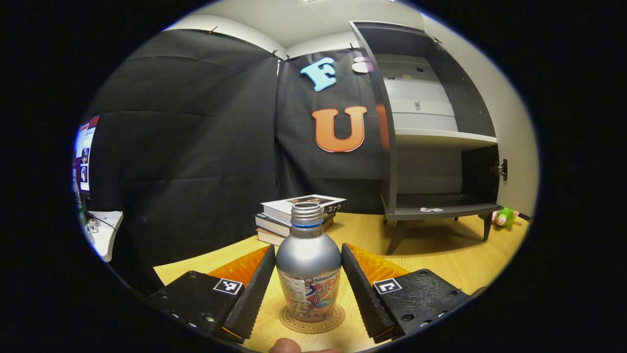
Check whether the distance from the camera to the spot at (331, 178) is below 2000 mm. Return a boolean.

true

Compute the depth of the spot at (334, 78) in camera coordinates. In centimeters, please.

82.9 cm

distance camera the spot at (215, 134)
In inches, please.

27.3 in

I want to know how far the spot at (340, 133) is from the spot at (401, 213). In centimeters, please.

63.1 cm

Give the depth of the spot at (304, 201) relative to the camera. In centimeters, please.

53.4 cm

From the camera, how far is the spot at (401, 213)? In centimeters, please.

28.8 cm

